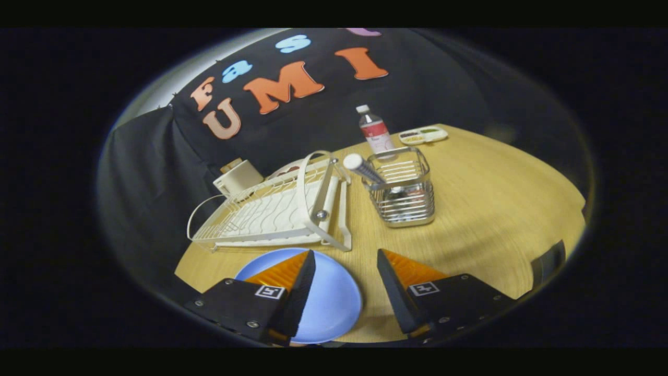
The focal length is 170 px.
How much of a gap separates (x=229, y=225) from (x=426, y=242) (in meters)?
0.598

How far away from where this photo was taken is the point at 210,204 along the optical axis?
0.941 meters

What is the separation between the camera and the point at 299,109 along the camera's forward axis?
644 millimetres

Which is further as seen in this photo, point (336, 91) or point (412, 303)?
point (336, 91)

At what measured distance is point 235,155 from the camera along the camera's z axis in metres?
0.830

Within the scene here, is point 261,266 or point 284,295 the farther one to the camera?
point 261,266

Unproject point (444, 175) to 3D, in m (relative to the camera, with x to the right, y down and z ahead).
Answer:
(0.220, -0.046, 0.304)

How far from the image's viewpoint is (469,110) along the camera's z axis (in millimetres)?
521

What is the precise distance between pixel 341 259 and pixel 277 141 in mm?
713

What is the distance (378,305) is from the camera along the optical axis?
174mm

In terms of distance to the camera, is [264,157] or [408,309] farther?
[264,157]

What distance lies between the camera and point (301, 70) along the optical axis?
0.522 m

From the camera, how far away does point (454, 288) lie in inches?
2.45

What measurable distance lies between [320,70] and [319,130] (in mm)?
319

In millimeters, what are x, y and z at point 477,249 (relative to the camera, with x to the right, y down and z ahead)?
(191, 87, 165)

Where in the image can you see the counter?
(496, 208)

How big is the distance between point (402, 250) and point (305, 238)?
156 millimetres

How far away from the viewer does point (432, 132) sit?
0.452m
